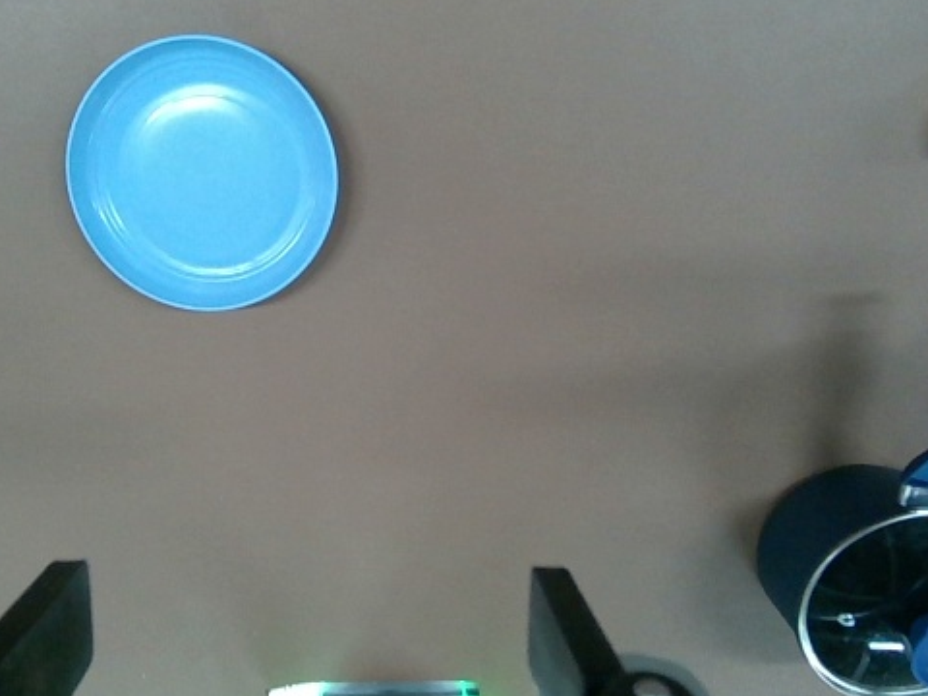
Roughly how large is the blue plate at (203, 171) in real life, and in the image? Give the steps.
Real size ≈ 20.1 cm
Opposite edges: (202, 35), (202, 310)
Apparent size = 310 - 35 = 275 px
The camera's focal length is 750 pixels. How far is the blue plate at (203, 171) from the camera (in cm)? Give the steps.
Depth = focal length × real size / apparent size = 750 × 20.1 / 275 = 54.8 cm
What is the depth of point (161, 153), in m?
0.56
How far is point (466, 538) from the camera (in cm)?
64.7
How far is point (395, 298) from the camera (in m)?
0.59
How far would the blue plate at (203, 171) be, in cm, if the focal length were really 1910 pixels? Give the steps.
Depth = focal length × real size / apparent size = 1910 × 20.1 / 275 = 139.6 cm
